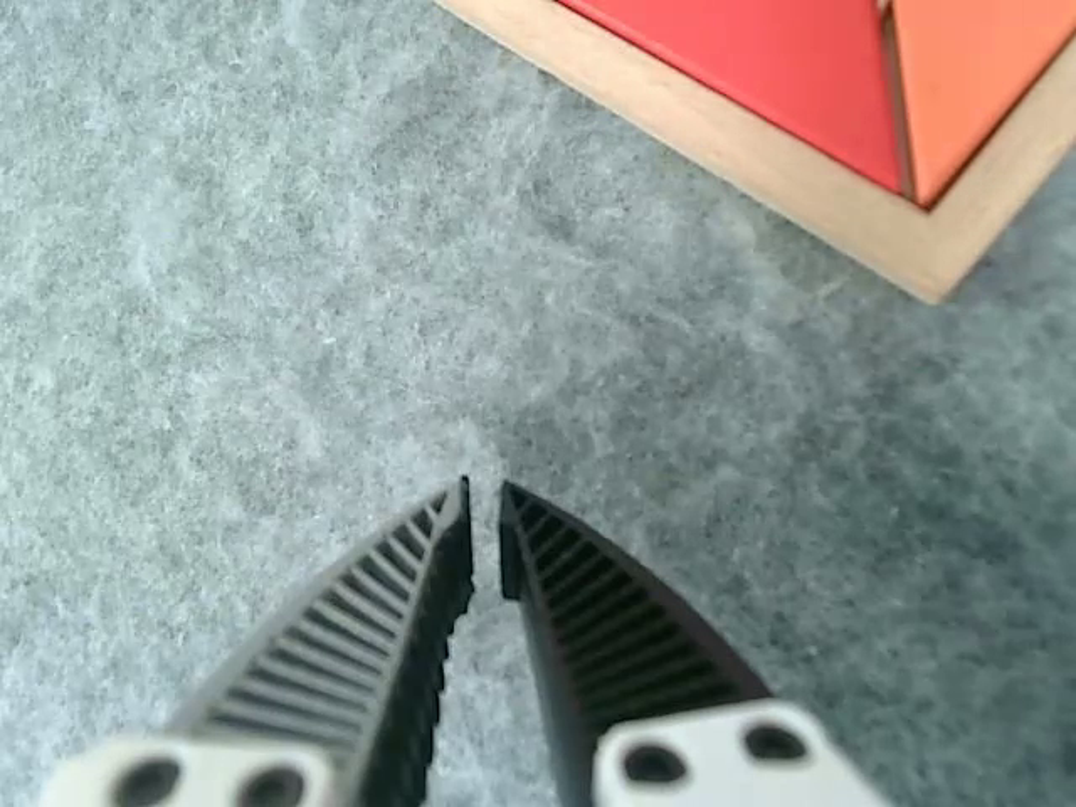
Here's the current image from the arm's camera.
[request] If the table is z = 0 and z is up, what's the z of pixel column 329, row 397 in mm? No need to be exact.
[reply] 0 mm
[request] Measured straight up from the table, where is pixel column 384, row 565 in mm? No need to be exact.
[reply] 31 mm
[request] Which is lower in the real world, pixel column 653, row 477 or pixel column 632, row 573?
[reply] Pixel column 653, row 477
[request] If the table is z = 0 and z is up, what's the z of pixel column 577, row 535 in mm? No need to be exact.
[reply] 17 mm
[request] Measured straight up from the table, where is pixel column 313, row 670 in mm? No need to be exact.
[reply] 48 mm
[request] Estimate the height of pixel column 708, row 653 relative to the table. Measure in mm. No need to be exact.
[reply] 34 mm
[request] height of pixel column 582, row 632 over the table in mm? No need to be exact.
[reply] 34 mm
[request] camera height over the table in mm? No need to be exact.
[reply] 123 mm
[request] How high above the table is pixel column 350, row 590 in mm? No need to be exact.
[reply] 36 mm
